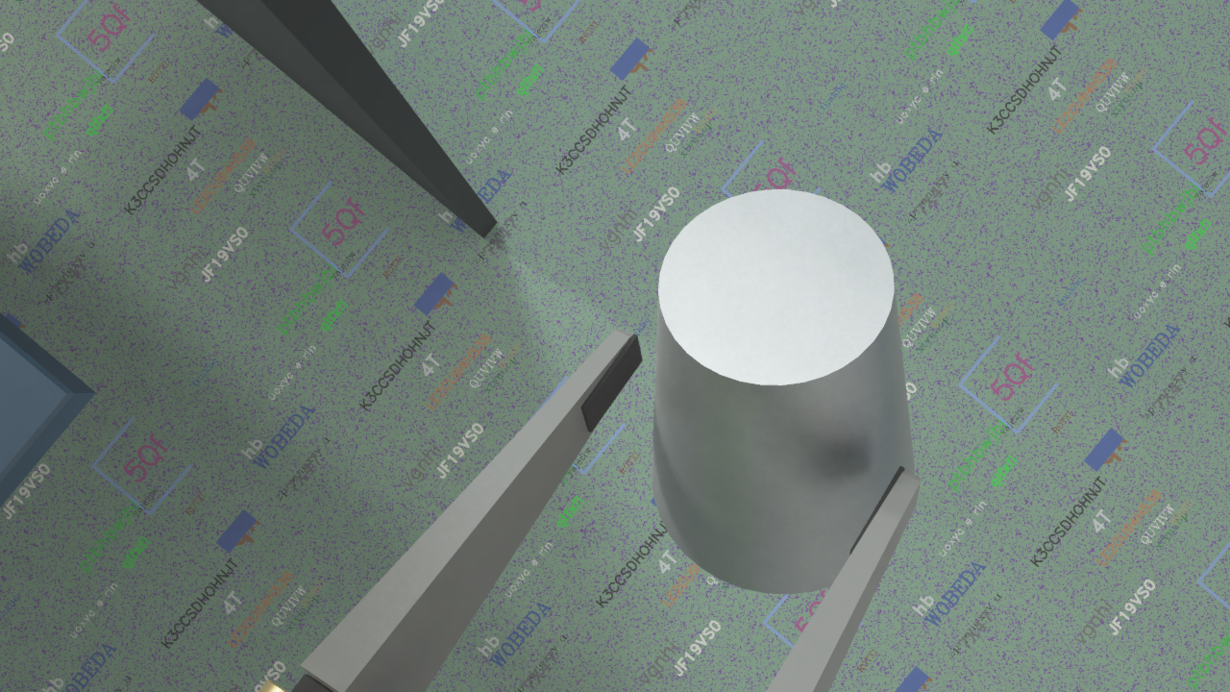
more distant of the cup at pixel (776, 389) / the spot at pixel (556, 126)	spot at pixel (556, 126)
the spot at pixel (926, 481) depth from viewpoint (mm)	1228
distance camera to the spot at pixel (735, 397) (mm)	288
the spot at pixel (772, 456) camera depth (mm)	303
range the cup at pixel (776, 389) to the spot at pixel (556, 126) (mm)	981
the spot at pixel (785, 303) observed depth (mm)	291
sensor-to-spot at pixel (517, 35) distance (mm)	1238
